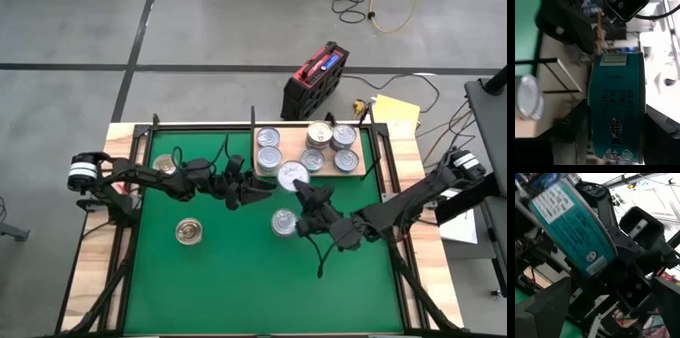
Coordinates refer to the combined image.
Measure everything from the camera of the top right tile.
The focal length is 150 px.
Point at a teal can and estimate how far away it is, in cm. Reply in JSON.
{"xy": [617, 110], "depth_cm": 8.6}
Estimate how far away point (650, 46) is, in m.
3.774
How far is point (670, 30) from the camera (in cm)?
347.9
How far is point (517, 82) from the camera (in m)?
0.277
